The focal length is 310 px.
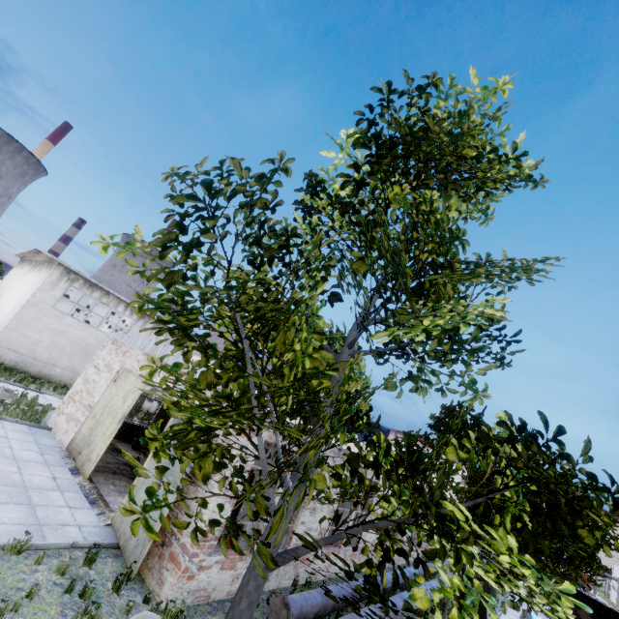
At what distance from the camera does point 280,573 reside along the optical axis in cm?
1069

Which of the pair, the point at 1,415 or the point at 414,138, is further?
the point at 1,415

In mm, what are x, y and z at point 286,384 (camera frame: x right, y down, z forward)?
(-168, 555, 2293)

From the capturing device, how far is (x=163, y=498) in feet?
8.66

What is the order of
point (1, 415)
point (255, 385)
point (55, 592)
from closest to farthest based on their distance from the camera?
point (255, 385) → point (55, 592) → point (1, 415)

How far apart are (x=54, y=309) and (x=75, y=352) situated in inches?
142

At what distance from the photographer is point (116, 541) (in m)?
9.03

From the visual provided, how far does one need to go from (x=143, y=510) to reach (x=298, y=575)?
1242 centimetres

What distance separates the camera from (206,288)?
199 centimetres

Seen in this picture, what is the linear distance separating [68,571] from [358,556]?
43.1 ft

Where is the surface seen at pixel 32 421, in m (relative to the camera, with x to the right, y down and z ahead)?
(-13.04, 5.26, 14.57)

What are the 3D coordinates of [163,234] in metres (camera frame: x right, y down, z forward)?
(-1.37, -0.71, 2.92)

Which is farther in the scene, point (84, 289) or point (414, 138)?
point (84, 289)

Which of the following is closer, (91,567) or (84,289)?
(91,567)

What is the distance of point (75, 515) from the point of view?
367 inches

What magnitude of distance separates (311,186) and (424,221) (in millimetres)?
2536

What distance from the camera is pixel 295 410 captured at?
9.78 ft

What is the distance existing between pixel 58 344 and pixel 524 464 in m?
29.1

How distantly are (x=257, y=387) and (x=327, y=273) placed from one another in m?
2.83

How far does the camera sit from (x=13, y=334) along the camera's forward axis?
69.6 ft

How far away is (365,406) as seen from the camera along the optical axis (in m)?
2.63

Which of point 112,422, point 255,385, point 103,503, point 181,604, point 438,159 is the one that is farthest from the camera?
point 112,422

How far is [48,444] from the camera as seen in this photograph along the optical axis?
43.1 ft
